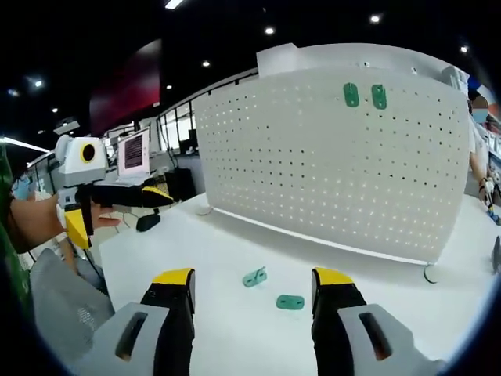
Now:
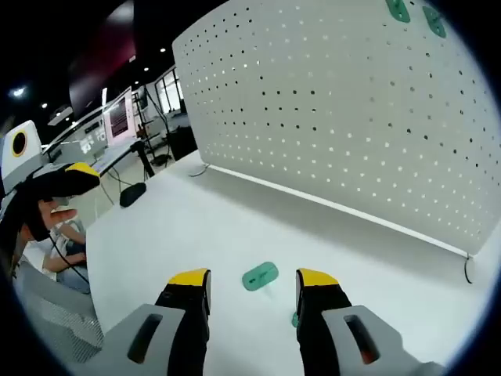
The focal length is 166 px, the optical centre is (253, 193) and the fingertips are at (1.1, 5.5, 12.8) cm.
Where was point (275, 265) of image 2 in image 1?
[265, 271]
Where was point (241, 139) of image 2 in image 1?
[244, 189]
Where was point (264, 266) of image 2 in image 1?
[259, 271]
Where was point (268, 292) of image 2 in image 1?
[261, 288]
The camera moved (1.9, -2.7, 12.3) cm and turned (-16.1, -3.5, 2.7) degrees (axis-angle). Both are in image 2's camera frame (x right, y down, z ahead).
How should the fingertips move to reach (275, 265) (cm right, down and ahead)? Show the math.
Match in image 1: (265, 271)
Lens distortion: too large to triangulate
Depth by eye ~ 18.8 cm
Right of the camera ~ 2.7 cm
Down from the camera ~ 8.7 cm
Offset = (right, down, depth) - fingertips = (2.7, 8.7, 18.8) - (1.1, 5.5, 12.8) = (1.6, 3.2, 6.0) cm
Between the fingers? no
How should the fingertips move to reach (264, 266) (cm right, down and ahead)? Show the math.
Match in image 1: (259, 271)
Lens distortion: too large to triangulate
Depth by eye ~ 18.7 cm
Right of the camera ~ 1.4 cm
Down from the camera ~ 8.8 cm
Offset = (right, down, depth) - fingertips = (1.4, 8.8, 18.7) - (1.1, 5.5, 12.8) = (0.3, 3.3, 5.9) cm
Between the fingers? no
